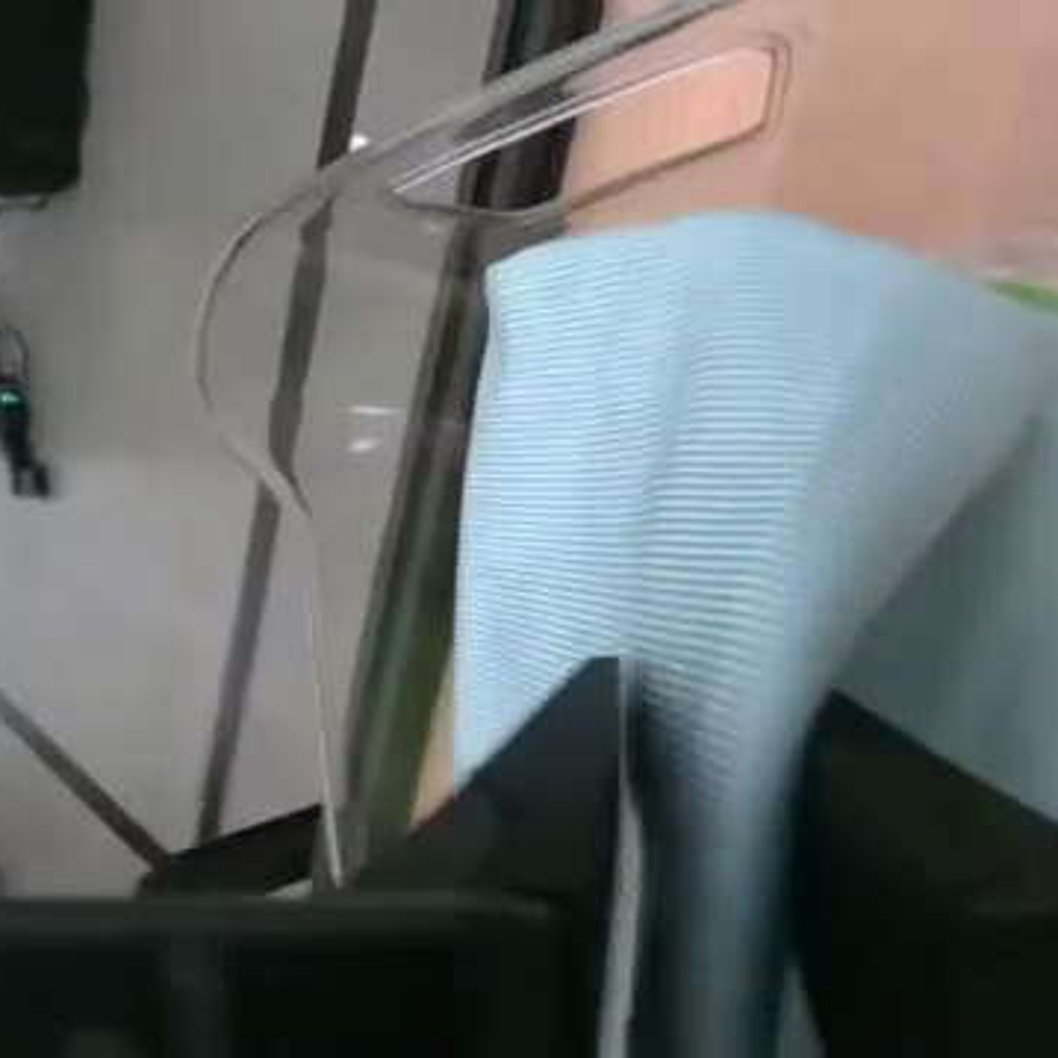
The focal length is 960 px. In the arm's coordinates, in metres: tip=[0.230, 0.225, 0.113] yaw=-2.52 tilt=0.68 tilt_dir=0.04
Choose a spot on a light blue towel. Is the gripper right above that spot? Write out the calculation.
Light blue towel: at (773, 505)
Going straight down, the gripper lands at: (966, 626)
Gap right in the image ≈ 0.016 m (measured in the arm's xy plane; from this camera angle, the point appears left of the landing spot)
Gap up in the image ≈ 0.023 m
Image right, in the arm's axes = (cos(yaw), sin(yaw)) = (cos(-2.52), sin(-2.52)) = (-0.813, -0.582)
Image up, in the arm's axes = (-sin(yaw), cos(yaw)) = (0.582, -0.813)
Move = gap right · image right + gap up · image up = 0.016 · (-0.813, -0.582) + 0.023 · (0.582, -0.813) = (0.000, -0.028) m
Goal = tip + move = (0.230, 0.225) + (0.000, -0.028) = (0.230, 0.197) m
Length of the move = √(0.000² + (-0.028)²) = 0.028 m
Lined up (within 0.02 m)? 0.028 ≥ 0.02, so no
